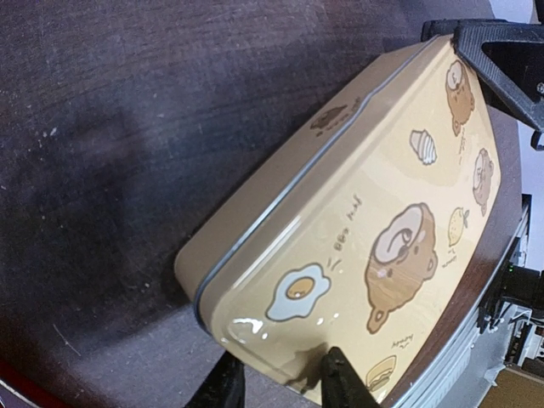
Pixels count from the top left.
the spot at (383, 125) distance from lens (m) ... 0.091
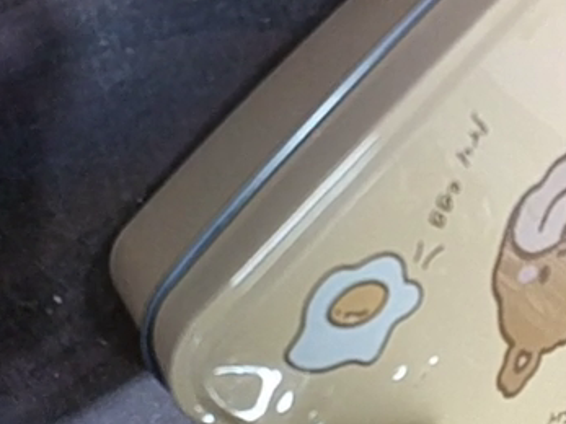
the spot at (214, 35) distance from lens (m) ... 0.112
